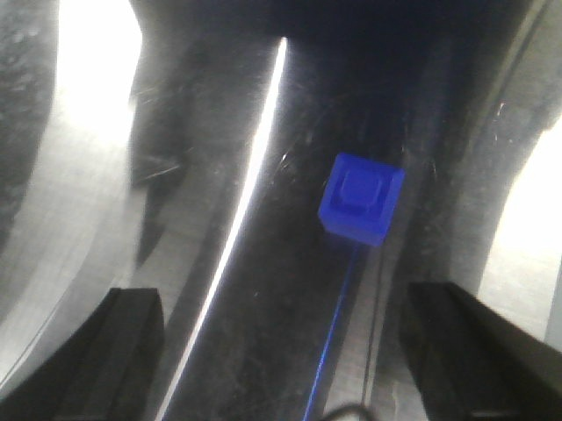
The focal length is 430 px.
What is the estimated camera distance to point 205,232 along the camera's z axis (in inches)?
13.97

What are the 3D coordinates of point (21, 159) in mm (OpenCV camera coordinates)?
(-232, -33, 393)

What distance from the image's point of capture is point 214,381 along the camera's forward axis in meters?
0.325

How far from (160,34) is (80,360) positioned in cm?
38.5

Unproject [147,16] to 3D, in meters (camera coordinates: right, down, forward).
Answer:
(-0.128, -0.174, 0.421)

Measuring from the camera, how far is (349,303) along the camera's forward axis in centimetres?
32.7

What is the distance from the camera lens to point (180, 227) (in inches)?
14.10

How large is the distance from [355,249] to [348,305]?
1.68 inches

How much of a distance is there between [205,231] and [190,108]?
0.113 meters

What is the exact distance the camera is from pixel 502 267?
0.318 metres

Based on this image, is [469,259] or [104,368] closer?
[104,368]

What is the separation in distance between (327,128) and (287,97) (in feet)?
0.150

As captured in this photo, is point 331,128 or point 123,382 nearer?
point 123,382

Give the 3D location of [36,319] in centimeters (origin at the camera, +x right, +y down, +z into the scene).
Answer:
(-19.6, 10.0, 35.1)

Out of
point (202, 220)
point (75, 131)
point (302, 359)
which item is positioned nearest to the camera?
point (302, 359)

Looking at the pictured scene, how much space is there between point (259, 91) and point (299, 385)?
0.796 ft

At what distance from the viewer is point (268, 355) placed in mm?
325

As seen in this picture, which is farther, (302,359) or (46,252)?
(46,252)

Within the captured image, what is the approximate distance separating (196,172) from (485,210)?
0.232 meters

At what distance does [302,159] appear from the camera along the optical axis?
362 mm

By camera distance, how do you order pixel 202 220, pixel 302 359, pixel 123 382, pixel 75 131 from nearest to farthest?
1. pixel 123 382
2. pixel 302 359
3. pixel 202 220
4. pixel 75 131

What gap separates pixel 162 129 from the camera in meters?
0.384

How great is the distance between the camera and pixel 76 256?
14.25 inches
